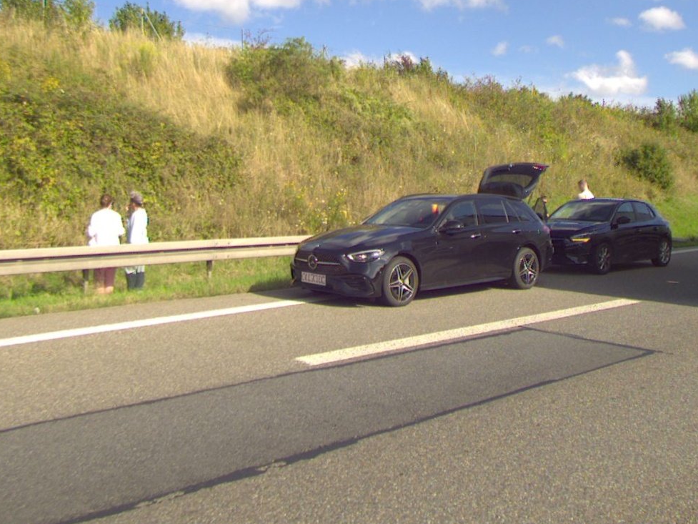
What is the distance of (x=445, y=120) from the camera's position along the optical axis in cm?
2893

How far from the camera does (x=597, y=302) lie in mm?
9850

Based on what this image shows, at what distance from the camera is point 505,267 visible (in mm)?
10969

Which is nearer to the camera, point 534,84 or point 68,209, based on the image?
point 68,209

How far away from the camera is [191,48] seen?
24.1 meters

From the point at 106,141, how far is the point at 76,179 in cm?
134

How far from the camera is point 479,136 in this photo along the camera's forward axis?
29625 millimetres

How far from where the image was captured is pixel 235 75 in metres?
23.5

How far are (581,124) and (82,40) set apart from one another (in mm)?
24929

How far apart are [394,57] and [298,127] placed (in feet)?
64.0

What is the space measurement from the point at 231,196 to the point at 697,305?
9.96m

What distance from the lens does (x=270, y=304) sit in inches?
368

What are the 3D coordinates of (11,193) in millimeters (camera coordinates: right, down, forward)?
(-6238, -1227, 12961)

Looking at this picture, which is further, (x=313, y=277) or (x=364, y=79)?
(x=364, y=79)

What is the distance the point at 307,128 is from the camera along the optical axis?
21.7 metres

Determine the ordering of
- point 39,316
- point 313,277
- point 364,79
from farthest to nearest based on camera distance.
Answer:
point 364,79 → point 313,277 → point 39,316

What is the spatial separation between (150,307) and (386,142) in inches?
588

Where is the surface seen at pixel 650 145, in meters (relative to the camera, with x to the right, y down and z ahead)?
(14.88, -5.54, 34.87)

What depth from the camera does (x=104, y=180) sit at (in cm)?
1407

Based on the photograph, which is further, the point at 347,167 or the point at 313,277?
the point at 347,167

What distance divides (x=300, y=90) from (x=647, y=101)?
35.1 meters

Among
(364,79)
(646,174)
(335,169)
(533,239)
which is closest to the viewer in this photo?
(533,239)

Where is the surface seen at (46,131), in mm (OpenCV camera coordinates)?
(-5907, -2455, 13571)
